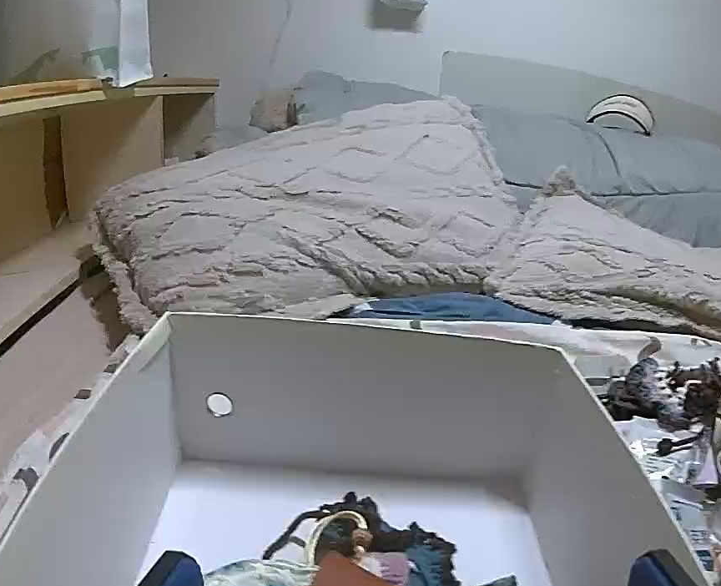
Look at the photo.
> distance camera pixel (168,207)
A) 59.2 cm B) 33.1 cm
A
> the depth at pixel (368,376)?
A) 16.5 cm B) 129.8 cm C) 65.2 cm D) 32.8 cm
D
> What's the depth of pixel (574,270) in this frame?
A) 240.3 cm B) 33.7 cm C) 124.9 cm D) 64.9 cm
D
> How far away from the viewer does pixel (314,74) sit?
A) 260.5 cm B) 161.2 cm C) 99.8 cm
C
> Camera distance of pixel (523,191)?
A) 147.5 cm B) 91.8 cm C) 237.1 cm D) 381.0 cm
B
